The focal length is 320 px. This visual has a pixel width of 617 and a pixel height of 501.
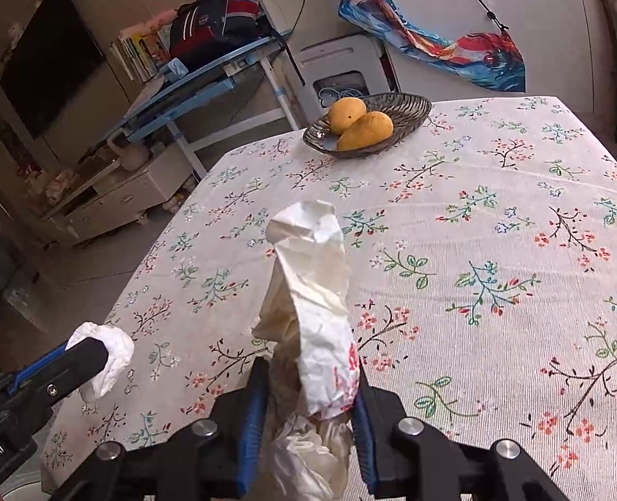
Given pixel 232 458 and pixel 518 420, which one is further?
pixel 518 420

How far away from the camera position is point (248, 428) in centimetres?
7.5

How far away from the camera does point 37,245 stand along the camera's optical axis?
2901 mm

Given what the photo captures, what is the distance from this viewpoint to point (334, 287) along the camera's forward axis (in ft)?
0.307

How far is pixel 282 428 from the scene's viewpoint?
3.54 inches

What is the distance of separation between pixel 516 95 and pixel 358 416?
121.1cm

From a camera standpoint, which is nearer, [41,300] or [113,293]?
[113,293]

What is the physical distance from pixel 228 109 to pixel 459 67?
1065 mm

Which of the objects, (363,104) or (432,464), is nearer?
(432,464)

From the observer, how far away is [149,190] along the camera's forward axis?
1.479 meters

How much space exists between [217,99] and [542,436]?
1659 mm

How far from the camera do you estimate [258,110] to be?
1.409 metres

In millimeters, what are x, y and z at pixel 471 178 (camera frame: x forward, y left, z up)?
(232, -131, 62)

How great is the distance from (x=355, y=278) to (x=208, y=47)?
39.74 inches

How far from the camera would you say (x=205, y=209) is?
14.51 inches

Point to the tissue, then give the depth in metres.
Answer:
(119,348), 0.143 metres

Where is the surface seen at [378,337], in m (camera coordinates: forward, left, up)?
(0.166, -0.038, -0.046)

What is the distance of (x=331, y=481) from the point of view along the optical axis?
79mm
